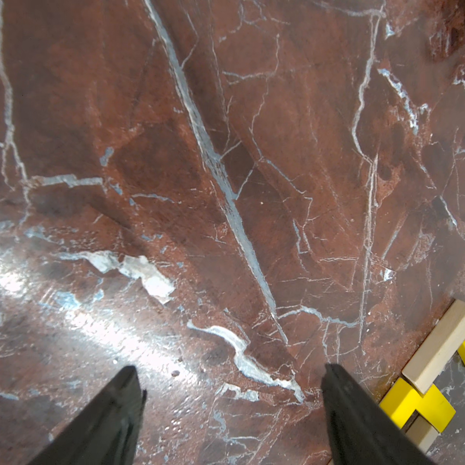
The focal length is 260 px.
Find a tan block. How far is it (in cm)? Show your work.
Pixel: (456, 323)
Endpoints: (428, 335), (452, 354)
Size in the image = √((452 − 428)² + (354 − 335)²) = 31 px
True size ≈ 2.8 cm
Depth = focal length × true size ÷ size in the image = 260 × 2.8 ÷ 31 = 23.5 cm
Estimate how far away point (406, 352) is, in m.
0.252
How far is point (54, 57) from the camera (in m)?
0.097
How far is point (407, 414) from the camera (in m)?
0.253
